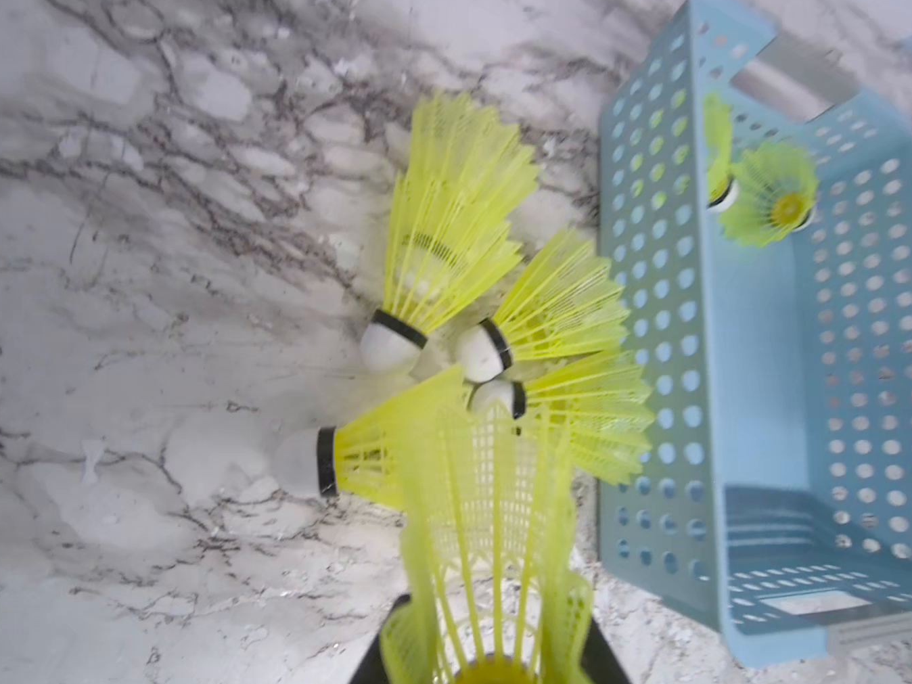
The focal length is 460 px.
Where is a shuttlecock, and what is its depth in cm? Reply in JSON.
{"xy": [471, 174], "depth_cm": 19.7}
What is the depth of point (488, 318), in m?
0.218
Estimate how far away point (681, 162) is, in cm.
21.9
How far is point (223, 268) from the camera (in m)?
0.191
